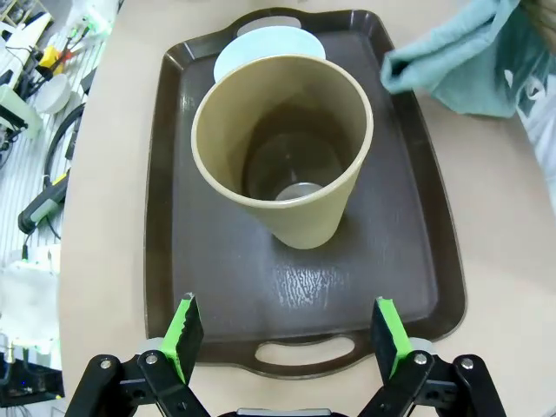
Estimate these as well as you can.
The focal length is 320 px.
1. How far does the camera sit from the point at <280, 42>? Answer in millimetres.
299
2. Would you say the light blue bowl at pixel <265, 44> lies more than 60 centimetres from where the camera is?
no
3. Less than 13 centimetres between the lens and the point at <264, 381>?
no
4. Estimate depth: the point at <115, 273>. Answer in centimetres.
31.4
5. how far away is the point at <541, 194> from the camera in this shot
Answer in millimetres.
262
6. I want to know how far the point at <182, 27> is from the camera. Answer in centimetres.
41.2
